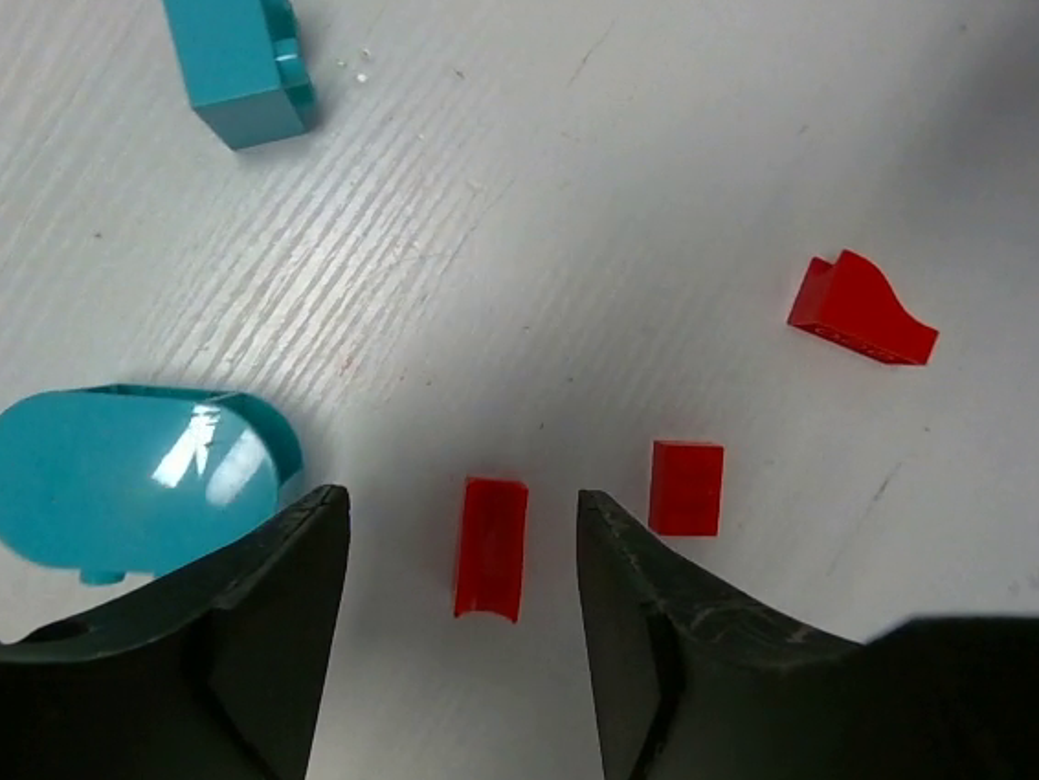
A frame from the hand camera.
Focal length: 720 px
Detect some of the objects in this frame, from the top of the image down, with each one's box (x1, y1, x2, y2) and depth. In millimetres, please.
red toy block: [788, 251, 938, 365], 178 mm
red toy block: [648, 440, 725, 536], 187 mm
red toy block: [453, 477, 529, 622], 180 mm

